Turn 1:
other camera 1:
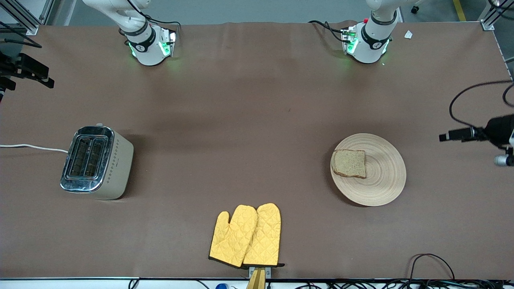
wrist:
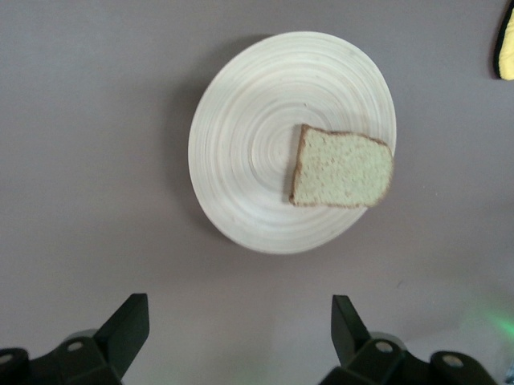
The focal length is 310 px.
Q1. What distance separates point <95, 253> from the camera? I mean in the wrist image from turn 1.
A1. The camera is 0.419 m from point <95, 253>.

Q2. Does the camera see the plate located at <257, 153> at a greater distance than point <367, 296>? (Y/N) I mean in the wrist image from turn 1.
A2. N

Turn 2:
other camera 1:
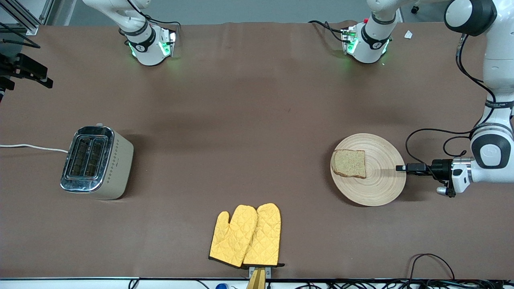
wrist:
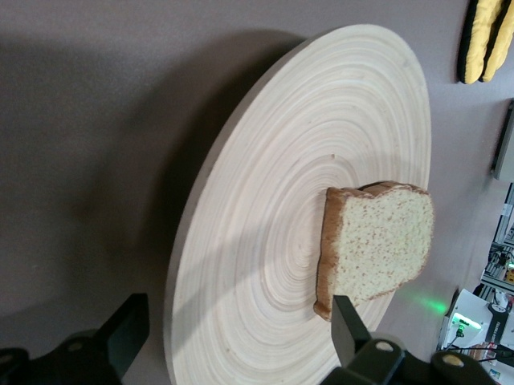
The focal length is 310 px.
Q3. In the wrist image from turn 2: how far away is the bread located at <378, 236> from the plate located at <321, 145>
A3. Roughly 0.113 m.

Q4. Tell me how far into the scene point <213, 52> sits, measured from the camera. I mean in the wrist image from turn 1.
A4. Somewhere near 0.385 m.

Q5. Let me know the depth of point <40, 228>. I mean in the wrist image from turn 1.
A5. Its depth is about 0.386 m.

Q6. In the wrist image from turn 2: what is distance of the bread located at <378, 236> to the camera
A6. 0.283 m, roughly.

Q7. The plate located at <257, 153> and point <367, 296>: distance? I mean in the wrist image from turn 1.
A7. roughly 0.396 m

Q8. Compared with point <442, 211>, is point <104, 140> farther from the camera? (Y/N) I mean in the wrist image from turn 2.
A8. N

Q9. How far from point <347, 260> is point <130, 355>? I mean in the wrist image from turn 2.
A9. The distance is about 0.189 m.

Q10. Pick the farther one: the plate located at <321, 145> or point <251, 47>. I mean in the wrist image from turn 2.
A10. Looks like the plate located at <321, 145>.

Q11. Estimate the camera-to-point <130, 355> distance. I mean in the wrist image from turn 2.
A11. About 0.131 m from the camera.

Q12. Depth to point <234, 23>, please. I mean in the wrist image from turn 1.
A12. Maybe 0.380 m.

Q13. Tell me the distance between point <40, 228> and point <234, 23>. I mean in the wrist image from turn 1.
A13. I get 0.351 m.

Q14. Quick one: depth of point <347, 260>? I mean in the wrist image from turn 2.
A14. I'd say 0.267 m.

